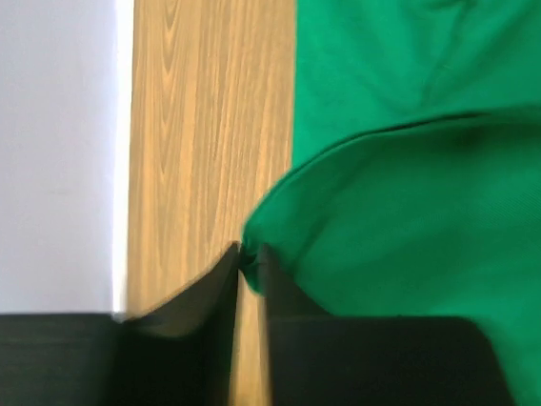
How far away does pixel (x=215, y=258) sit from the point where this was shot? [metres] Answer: 0.319
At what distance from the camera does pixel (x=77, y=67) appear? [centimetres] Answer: 36.3
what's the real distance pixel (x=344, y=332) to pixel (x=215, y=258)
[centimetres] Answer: 29.3
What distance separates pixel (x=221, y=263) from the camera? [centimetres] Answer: 11.7
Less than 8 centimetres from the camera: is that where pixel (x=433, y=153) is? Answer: no
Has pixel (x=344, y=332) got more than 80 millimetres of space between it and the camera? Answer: no
